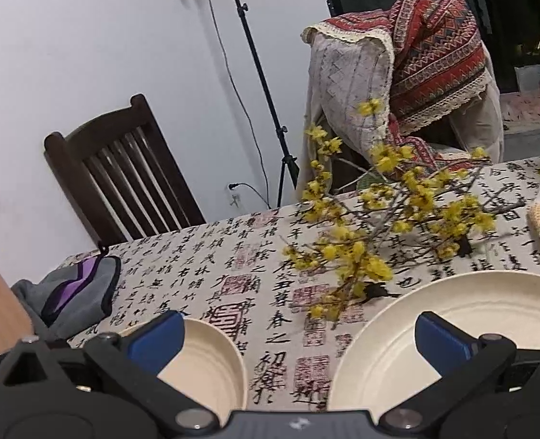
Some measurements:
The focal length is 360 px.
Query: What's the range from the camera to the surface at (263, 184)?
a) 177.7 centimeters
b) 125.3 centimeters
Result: a) 177.7 centimeters
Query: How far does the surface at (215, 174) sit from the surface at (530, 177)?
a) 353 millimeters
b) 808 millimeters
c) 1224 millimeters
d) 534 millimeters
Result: c) 1224 millimeters
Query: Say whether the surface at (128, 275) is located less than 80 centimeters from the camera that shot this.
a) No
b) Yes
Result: b) Yes
